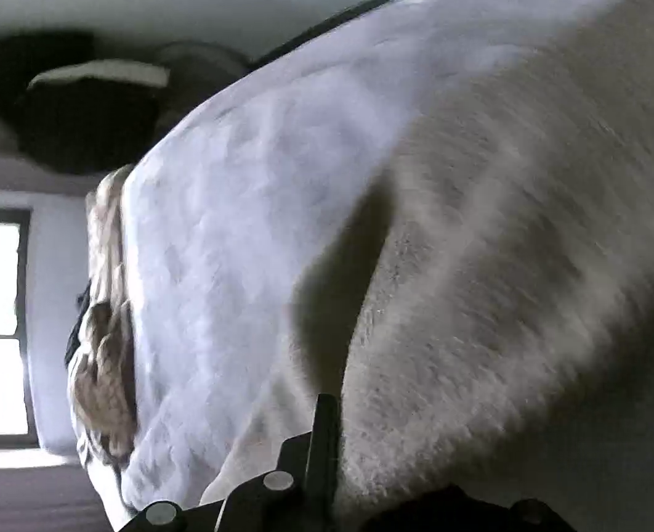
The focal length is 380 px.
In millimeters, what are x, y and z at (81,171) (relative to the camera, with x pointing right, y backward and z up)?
(-964, -1248, 402)

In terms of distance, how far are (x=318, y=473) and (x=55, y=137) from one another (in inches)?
58.56

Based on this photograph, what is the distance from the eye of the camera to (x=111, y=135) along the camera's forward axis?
1168mm

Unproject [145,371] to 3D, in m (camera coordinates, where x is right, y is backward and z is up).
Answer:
(-0.217, -0.404, -0.119)

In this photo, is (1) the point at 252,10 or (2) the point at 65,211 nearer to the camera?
(1) the point at 252,10

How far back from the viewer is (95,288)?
2.128 ft

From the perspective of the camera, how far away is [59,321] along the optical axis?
5.046 feet

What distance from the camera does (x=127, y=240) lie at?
0.536 meters

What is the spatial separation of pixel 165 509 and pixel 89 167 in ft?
5.025

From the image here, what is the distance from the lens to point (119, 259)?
58.7cm

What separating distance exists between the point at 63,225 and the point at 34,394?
0.876 m

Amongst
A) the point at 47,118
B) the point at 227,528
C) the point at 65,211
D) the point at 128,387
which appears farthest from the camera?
the point at 65,211

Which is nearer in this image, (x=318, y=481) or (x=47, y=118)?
(x=318, y=481)

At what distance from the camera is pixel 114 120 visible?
1142 mm

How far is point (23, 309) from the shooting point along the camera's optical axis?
57.11 inches

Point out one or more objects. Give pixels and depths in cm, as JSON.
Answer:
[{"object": "crumpled tan garment", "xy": [103, 352], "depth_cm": 53.8}]

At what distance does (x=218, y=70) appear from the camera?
1.258m

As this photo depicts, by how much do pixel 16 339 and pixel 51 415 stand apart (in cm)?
44.0
